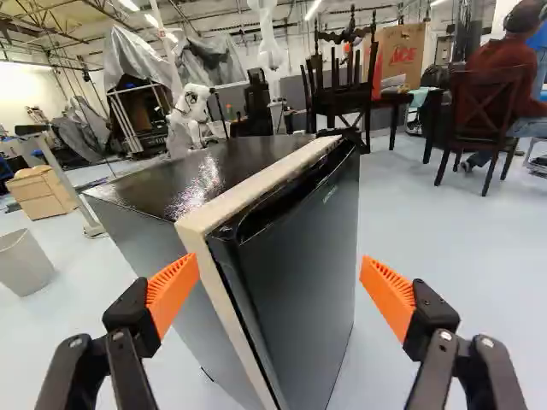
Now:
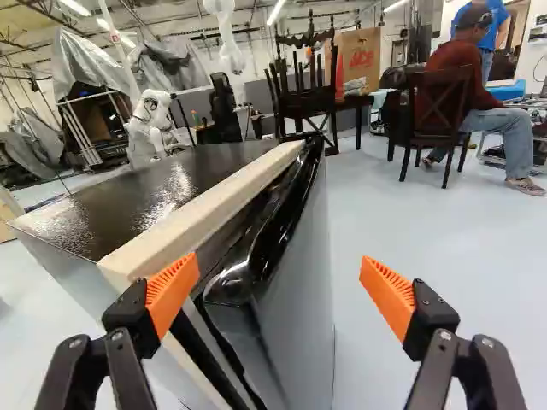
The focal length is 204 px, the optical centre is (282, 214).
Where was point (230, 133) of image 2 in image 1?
[262, 128]
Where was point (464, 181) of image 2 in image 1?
[507, 190]
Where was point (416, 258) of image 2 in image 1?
[445, 265]
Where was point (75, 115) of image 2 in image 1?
[122, 105]
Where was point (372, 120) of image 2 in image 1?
[409, 119]
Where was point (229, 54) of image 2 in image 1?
[268, 49]
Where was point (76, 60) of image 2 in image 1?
[125, 53]
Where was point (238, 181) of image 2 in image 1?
[281, 168]
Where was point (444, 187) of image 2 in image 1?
[483, 195]
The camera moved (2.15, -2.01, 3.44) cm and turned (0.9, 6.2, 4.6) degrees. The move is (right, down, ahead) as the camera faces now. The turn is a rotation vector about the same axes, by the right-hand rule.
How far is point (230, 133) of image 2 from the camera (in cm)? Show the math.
In image 1: (262, 128)
Lens distortion: small
With the camera's turn undone = (262, 128) rotated by (-0.9, -6.2, -4.6) degrees = (233, 133)
Parallax in x = 233 − 230 = 3 px, too small to triangulate
Depth by eye ≈ 259.0 cm
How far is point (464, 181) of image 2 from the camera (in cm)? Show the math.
In image 1: (507, 190)
Lens distortion: too large to triangulate
Depth by eye ≈ 182.9 cm
